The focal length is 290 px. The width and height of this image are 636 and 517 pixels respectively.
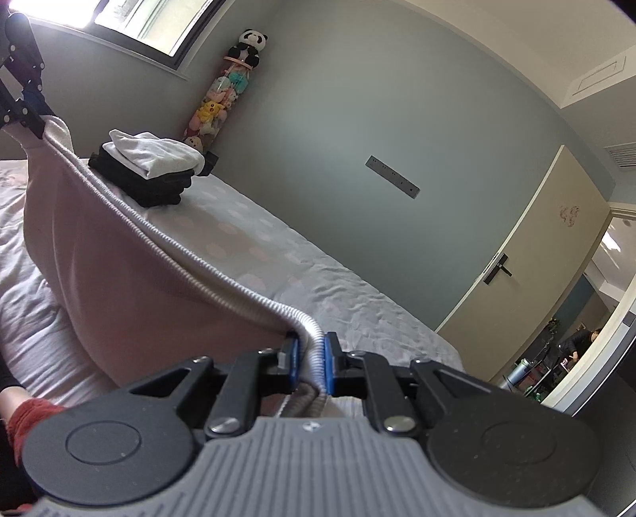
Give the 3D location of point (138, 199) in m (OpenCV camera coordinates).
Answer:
(-0.530, -0.205, 0.776)

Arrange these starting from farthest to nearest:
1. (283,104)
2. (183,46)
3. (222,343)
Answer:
(283,104)
(183,46)
(222,343)

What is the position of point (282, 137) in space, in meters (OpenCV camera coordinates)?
(-0.231, -0.995, 2.127)

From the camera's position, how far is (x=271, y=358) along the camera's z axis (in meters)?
0.097

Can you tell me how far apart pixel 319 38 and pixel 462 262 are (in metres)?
2.092

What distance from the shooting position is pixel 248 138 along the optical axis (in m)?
2.177

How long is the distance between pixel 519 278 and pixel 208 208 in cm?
209.8

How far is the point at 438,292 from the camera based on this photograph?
2.098 m

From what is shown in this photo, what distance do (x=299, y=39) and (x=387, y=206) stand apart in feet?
5.127

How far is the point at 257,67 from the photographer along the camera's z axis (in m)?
2.004

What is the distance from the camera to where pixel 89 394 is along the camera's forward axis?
0.294 m

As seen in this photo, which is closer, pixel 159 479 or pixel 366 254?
pixel 159 479

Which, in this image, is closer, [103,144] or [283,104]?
[103,144]

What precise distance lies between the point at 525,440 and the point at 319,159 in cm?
223.4

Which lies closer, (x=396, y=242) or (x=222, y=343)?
(x=222, y=343)

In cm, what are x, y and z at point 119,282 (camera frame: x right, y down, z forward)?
(-12.4, 1.0, 16.1)

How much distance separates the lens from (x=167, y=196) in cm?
84.9

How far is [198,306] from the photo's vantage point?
0.149 m

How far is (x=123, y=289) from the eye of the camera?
16.1 cm

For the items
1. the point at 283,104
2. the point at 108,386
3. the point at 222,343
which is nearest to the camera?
the point at 222,343

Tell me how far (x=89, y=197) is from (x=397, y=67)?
7.734 feet

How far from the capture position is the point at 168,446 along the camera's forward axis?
4.5 cm

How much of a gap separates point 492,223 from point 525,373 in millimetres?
2845
